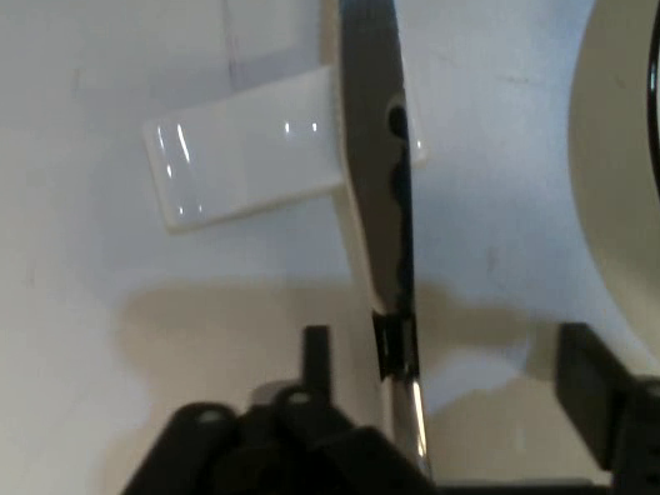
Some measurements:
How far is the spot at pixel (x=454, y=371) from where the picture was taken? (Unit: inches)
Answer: I'd say 8.3 inches.
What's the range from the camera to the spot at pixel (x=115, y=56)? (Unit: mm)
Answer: Depth: 215 millimeters.
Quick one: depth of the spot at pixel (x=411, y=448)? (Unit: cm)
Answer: Roughly 20.7 centimeters.
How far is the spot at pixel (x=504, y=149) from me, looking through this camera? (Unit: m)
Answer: Roughly 0.205 meters.
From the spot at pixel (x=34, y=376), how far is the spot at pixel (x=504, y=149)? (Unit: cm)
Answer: Estimated: 15.0 centimeters.
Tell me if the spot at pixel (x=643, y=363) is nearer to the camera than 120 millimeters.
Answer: nope
